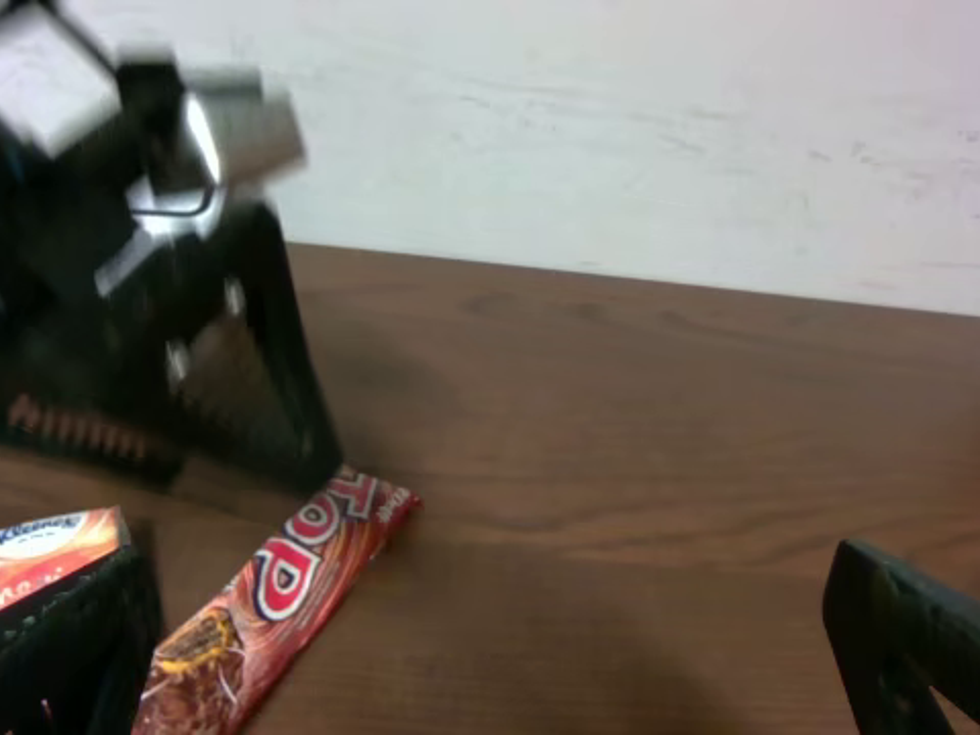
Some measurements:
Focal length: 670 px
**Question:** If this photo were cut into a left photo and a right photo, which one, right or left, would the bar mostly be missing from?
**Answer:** Right.

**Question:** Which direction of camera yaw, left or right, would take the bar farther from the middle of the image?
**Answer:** Right.

